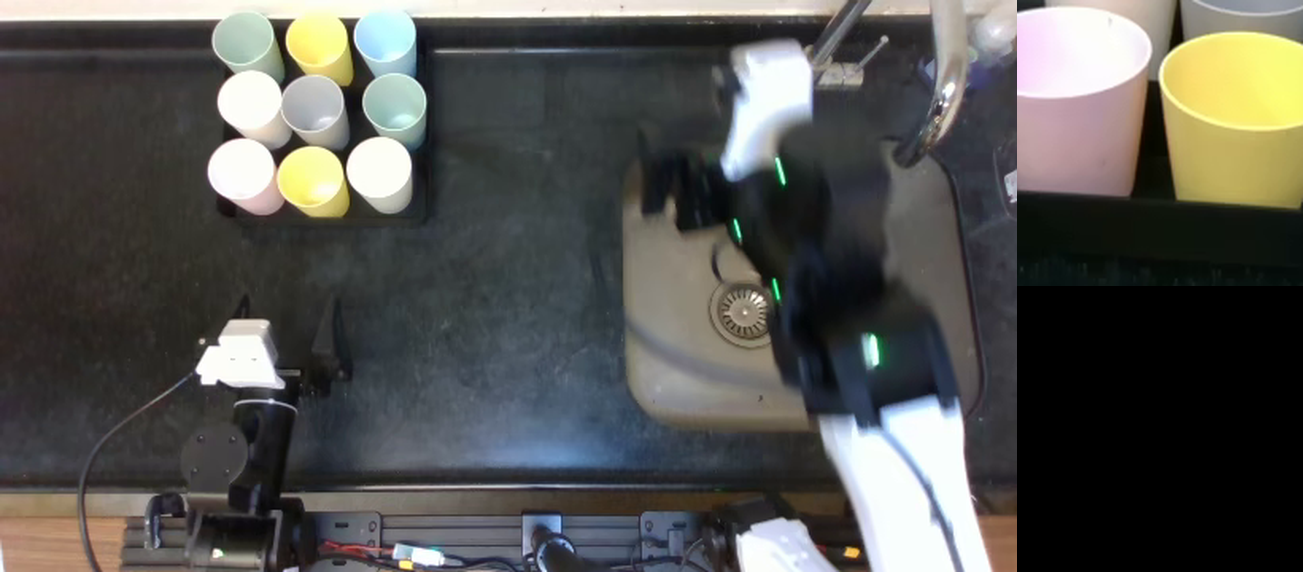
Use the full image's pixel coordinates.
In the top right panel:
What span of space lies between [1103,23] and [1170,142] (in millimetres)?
65

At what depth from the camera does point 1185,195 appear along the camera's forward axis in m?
0.274

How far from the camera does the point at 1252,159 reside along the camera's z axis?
23.9 cm

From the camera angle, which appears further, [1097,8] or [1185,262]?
[1097,8]

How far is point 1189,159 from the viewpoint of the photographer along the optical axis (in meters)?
0.254

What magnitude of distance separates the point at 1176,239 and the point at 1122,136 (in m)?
0.050

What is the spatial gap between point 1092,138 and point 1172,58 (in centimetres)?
4.6

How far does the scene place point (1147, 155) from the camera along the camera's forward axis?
1.119ft

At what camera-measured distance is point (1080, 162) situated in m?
0.266

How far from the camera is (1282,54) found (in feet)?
0.892

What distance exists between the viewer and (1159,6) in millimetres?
323

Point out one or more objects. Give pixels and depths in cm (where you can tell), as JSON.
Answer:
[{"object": "black tray", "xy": [1248, 233], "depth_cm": 26.2}, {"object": "nine pastel cups", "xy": [1248, 113]}]

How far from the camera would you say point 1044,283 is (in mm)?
283

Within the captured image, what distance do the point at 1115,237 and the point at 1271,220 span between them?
7.0 cm

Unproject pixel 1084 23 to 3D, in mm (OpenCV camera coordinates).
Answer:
(-33, -54, 288)

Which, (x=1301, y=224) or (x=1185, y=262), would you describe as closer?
(x=1301, y=224)

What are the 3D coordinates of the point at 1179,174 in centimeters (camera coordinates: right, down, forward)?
(1.0, 1.3, 27.0)
